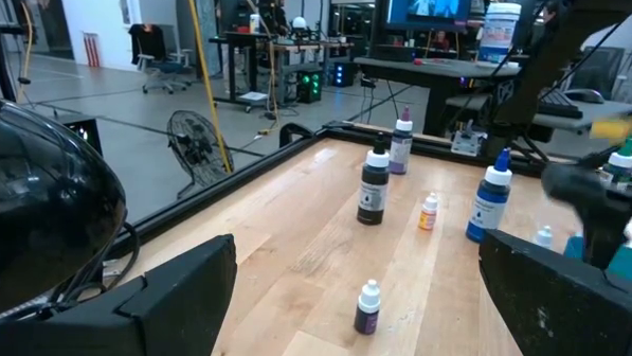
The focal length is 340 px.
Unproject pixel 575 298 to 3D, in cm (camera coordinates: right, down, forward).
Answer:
(5.3, 2.5, 6.8)

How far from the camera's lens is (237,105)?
4.062 m

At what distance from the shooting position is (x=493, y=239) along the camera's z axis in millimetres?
96

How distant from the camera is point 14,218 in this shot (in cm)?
16.7

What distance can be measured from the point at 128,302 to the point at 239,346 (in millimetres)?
224

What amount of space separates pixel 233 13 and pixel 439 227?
3.985 metres

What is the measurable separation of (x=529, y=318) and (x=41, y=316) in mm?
317

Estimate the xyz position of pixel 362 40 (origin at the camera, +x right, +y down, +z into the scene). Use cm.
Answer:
(60.1, -176.4, 440.5)

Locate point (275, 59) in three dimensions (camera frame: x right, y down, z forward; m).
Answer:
(-0.452, -1.329, 3.878)

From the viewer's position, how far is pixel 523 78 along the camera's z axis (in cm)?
56.7

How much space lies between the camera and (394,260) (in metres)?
0.381

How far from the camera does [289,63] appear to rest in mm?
4123

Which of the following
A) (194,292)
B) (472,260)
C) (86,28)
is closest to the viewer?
(194,292)

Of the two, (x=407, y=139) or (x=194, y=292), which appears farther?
(x=407, y=139)

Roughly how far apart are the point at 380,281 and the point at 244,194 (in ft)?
0.822

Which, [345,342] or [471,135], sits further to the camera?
[471,135]

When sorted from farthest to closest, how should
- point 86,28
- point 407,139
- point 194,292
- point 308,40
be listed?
point 86,28 → point 308,40 → point 407,139 → point 194,292

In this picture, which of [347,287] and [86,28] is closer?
[347,287]

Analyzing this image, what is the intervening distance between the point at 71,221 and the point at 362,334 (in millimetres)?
223

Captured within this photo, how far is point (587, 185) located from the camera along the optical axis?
10.08 inches

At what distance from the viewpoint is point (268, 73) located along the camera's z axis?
4.447 m

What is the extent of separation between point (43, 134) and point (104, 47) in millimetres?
5687

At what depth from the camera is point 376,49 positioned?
1.206m
